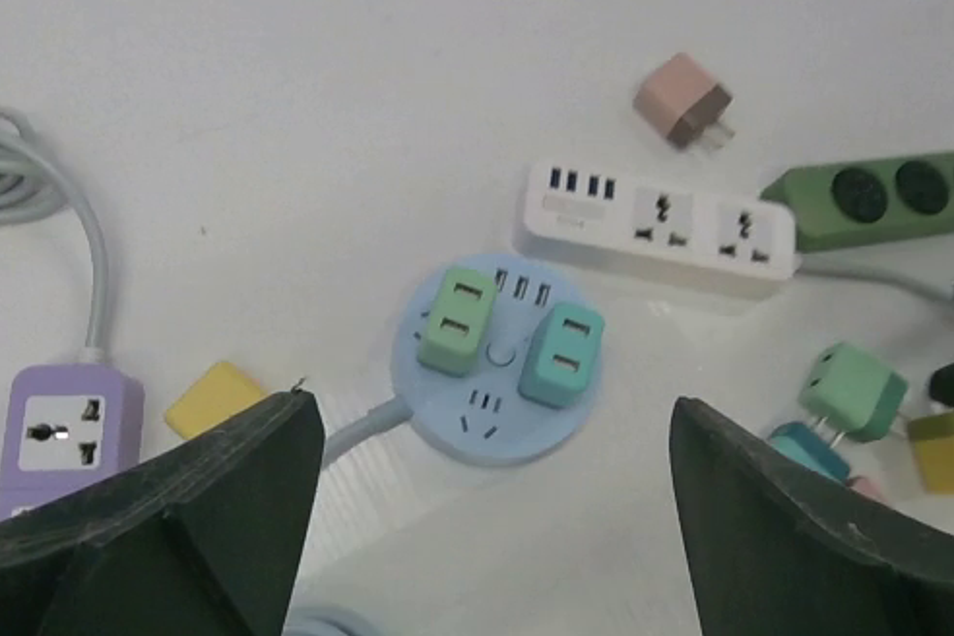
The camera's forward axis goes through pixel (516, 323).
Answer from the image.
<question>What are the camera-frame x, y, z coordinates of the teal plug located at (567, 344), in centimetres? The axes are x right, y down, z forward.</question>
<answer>(2.3, 0.9, 34.3)</answer>
